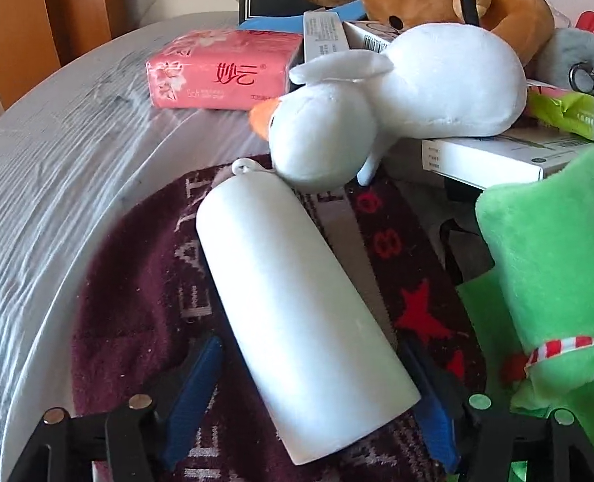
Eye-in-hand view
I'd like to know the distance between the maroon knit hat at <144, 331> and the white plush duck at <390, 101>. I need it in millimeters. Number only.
135
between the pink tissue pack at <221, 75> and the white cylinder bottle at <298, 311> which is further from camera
pink tissue pack
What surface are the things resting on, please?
A grey table with a wrinkled covering.
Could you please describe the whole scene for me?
A white cylindrical object lies on a dark maroon knitted item, with the two fingers of a gripper on either side of it. Around it are a white plush toy with an orange beak, a green plush item, a pink pack and several boxes. An orange-brown plush toy is partly visible at the back.
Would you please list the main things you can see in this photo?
I can see a white cylinder, a maroon knitted item, white, green and orange-brown plush items, a pink pack, some boxes and a gripper.
